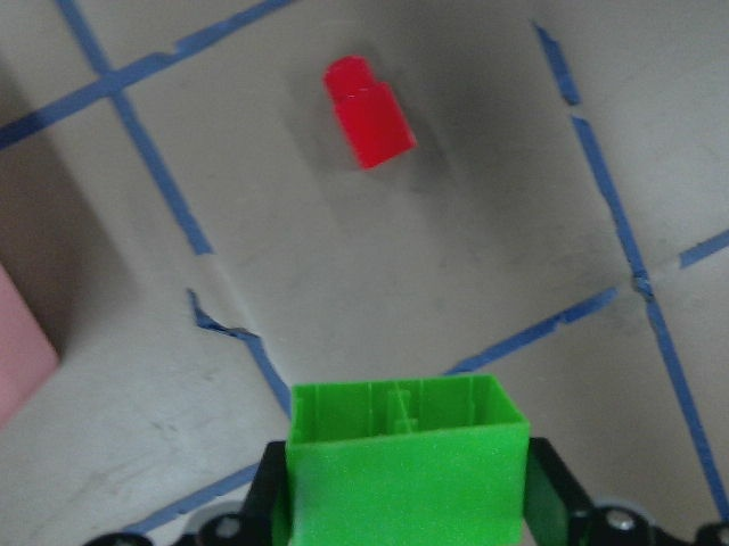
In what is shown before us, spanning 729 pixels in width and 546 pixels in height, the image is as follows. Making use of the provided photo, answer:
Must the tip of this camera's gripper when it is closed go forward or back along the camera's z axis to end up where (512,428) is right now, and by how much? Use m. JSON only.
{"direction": "back", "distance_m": 0.021}

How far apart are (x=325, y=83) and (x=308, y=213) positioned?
74 mm

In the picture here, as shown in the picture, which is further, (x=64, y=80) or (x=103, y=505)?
(x=103, y=505)

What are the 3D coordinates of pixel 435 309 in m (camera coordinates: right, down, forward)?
(0.043, 0.023, 0.333)

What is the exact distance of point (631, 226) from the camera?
33.7 centimetres

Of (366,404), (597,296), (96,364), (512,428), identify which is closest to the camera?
(512,428)

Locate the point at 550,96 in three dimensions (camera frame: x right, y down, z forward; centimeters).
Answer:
(11.0, -10.6, 31.8)

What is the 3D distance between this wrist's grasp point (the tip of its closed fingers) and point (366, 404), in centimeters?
2.1

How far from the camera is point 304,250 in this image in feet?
1.043

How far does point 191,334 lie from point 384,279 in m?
0.121

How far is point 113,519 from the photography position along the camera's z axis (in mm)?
334

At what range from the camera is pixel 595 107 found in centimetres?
32.2

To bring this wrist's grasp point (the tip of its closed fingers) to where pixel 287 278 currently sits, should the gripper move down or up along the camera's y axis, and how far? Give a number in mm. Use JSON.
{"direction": "up", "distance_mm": 55}

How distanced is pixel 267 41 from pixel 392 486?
0.252 metres

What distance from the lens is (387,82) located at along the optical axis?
306mm

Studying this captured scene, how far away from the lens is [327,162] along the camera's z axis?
0.310 meters

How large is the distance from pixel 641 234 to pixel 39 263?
14.41 inches

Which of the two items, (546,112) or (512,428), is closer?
(512,428)

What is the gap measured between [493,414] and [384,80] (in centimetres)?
21.4

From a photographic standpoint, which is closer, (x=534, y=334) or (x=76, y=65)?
(x=76, y=65)

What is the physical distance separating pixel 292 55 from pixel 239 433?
9.06 inches

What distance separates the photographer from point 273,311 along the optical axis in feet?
1.057

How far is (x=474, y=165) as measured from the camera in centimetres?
32.0

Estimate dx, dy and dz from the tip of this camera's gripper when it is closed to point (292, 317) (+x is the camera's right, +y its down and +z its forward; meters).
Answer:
(-0.057, -0.030, 0.164)

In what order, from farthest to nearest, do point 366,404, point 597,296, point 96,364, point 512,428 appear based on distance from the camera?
point 597,296, point 96,364, point 366,404, point 512,428

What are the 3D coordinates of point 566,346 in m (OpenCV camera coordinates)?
(0.130, 0.048, 0.346)

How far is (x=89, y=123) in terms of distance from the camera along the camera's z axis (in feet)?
0.963
